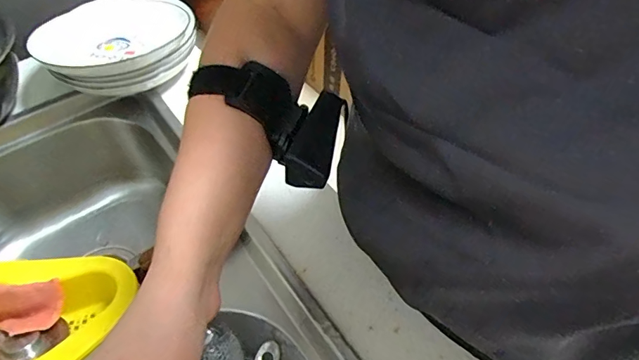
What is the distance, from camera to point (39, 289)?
0.453 metres

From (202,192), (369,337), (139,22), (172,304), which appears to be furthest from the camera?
(139,22)

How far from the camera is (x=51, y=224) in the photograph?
2.089 feet

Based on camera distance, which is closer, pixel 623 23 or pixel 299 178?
pixel 623 23

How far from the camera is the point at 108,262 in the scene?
48.3 cm

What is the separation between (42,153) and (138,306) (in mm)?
467

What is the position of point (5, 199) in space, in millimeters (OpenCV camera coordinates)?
(-434, 27, 588)

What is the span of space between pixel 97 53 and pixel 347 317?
1.530 ft

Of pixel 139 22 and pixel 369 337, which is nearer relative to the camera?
pixel 369 337

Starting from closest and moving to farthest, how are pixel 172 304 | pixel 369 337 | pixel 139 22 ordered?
pixel 172 304, pixel 369 337, pixel 139 22

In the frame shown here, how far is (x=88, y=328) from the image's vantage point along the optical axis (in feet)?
1.369

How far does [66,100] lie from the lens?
599mm

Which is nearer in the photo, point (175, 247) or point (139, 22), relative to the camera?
point (175, 247)

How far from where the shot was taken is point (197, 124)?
0.938 feet

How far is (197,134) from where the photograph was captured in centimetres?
28.3

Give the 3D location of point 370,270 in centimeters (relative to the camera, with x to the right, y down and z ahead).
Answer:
(5.1, 9.0, 45.0)

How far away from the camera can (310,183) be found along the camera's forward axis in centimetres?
30.3

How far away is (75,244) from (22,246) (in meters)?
0.069

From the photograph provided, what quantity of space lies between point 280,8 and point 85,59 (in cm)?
39.4

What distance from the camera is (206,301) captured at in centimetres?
25.9

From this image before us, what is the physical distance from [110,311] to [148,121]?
0.277 m

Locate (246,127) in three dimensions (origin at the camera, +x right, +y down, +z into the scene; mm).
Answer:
(-47, -34, 283)

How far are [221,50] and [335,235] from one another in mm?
248
